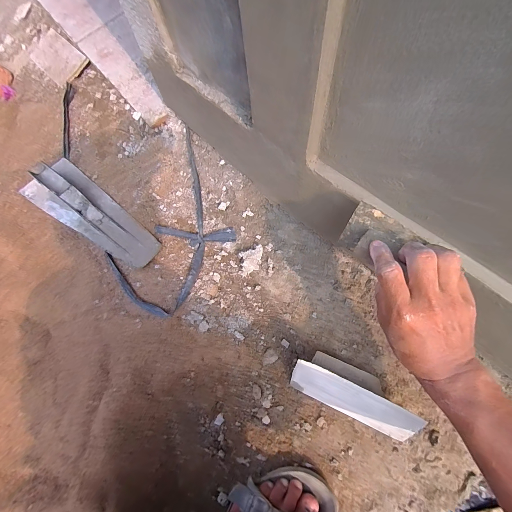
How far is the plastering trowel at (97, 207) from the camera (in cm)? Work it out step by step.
Endpoints: (32, 169), (152, 259)
Physical size ≈ 27.2 cm
Apparent size = sqrt((152 - 32)^2 + (259 - 169)^2) = 150 px
Focal length ≈ 270 px
Depth = focal length * physical size / apparent size = 270 * 27.2 / 150 = 49.0 cm
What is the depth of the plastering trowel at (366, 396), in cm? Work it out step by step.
Endpoints: (296, 362), (425, 427)
Physical size ≈ 20.5 cm
Apparent size = sqrt((425 - 296)^2 + (427 - 362)^2) = 144 px
Depth = focal length * physical size / apparent size = 270 * 20.5 / 144 = 38.4 cm
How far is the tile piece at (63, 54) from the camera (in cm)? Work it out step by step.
Endpoints: (37, 41), (78, 75)
Physical size ≈ 13.9 cm
Apparent size = sqrt((78 - 37)^2 + (75 - 41)^2) = 53 px
Depth = focal length * physical size / apparent size = 270 * 13.9 / 53 = 70.8 cm
